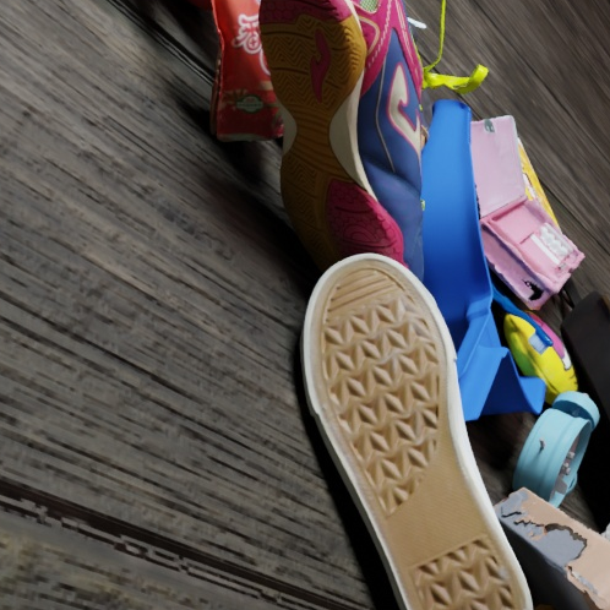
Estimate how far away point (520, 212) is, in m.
1.03
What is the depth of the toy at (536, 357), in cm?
96.6
